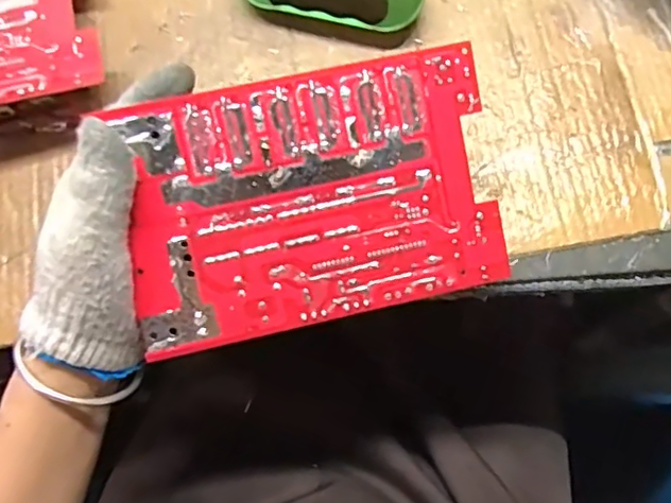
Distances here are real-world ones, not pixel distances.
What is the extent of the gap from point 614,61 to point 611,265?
13.7 centimetres

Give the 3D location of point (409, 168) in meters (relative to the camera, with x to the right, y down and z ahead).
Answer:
(0.039, -0.044, 0.319)

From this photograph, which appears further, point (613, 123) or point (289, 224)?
point (613, 123)

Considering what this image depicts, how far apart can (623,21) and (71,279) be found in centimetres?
37.0

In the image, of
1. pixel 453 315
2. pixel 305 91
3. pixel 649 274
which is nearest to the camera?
pixel 305 91

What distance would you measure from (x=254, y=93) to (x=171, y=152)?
5.1 centimetres

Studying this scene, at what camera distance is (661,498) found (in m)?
0.633

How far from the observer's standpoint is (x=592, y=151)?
1.222ft

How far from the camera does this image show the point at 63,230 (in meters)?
0.286

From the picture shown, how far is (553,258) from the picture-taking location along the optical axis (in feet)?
1.181

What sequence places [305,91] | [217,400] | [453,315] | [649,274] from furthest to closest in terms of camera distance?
[453,315], [217,400], [649,274], [305,91]

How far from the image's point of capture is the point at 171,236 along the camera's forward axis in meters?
0.315

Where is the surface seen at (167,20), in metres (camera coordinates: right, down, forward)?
(-0.113, -0.156, 0.419)

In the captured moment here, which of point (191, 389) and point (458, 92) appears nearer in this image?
point (458, 92)

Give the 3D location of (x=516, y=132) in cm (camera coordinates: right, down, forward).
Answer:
(11.6, -7.6, 38.1)

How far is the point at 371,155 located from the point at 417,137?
26 mm

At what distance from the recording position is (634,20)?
0.392 m

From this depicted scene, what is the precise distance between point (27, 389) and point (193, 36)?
0.243 m

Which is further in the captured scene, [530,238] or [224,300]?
[530,238]

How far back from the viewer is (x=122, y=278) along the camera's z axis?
0.984 feet

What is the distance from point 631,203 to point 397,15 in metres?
0.189

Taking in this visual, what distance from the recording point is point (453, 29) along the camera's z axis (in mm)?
405

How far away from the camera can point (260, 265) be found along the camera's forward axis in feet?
1.055
